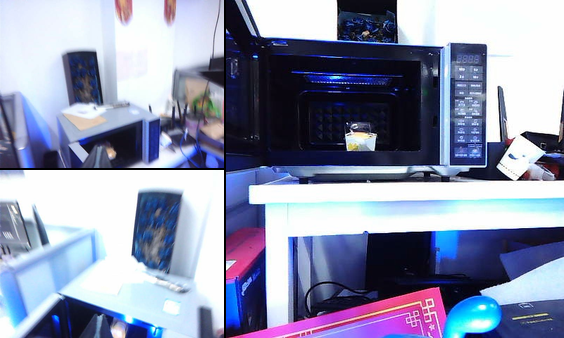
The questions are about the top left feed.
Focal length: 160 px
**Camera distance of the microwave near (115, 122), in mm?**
758 millimetres

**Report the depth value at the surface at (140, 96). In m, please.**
1.288 metres

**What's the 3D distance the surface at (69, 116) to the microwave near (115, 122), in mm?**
251 millimetres

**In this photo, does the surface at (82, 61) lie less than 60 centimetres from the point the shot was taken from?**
no

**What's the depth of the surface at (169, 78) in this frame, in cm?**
143.6 centimetres

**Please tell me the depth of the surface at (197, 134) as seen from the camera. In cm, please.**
103.3 centimetres

